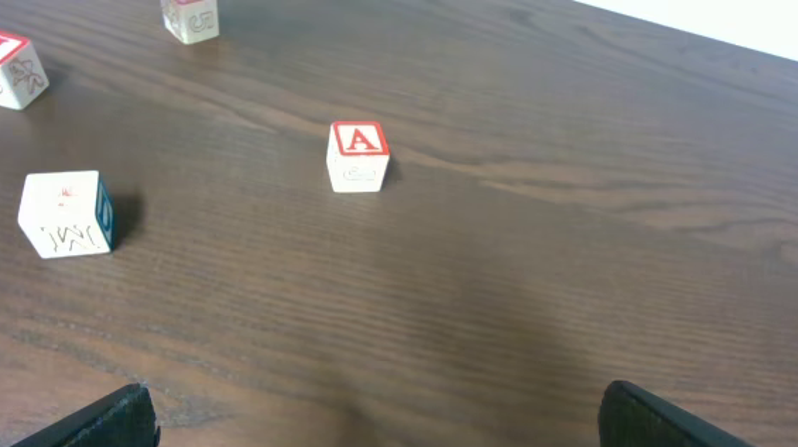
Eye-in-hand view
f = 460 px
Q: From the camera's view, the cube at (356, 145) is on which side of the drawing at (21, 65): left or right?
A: right
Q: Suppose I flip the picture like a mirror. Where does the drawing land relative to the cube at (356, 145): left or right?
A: right
